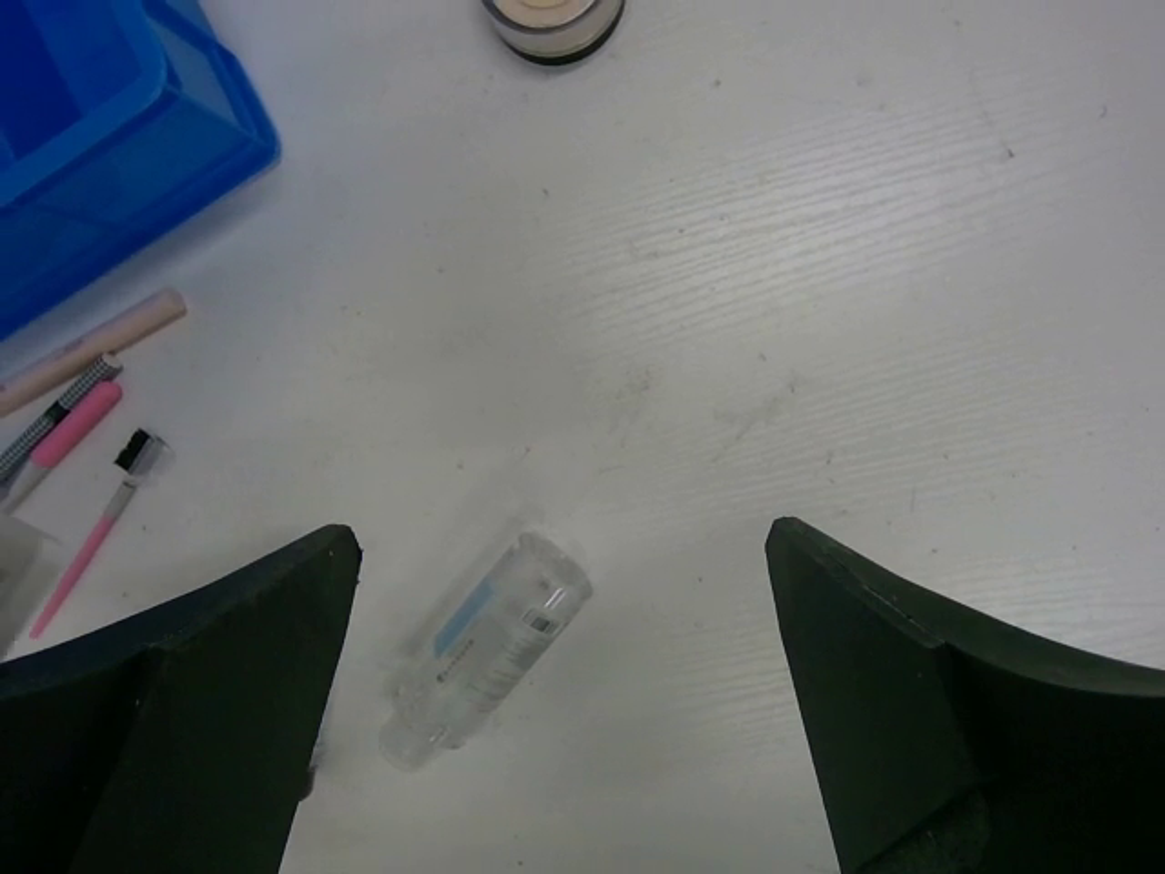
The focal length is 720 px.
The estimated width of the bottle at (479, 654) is 4.2 centimeters.
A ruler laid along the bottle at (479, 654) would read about 12.2 centimeters.
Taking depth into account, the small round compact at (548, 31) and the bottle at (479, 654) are 26.0 centimeters apart.
